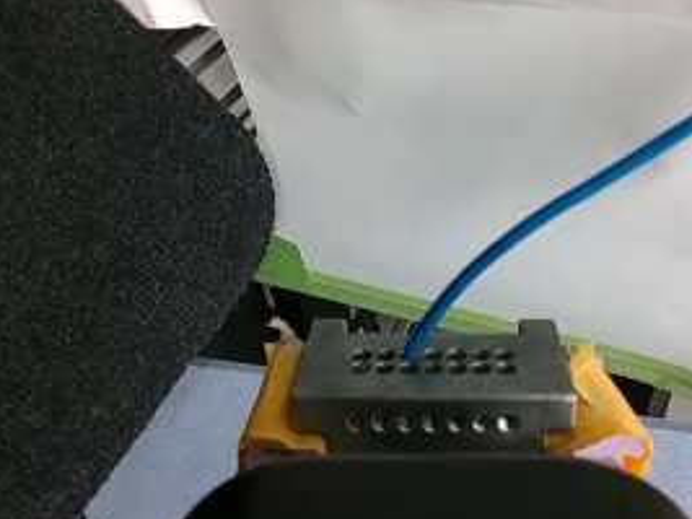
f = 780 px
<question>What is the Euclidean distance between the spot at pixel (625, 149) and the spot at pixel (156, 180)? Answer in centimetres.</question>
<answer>23.4 cm.</answer>
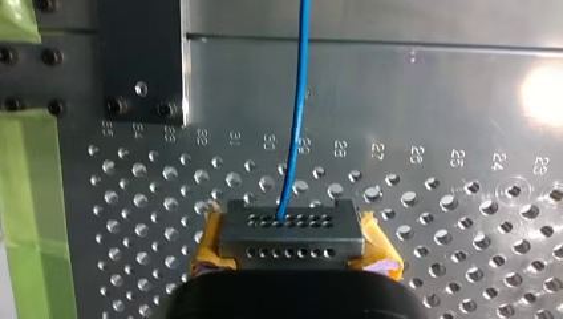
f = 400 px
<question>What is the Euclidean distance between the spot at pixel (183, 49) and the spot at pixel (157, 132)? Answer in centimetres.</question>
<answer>5.1 cm.</answer>
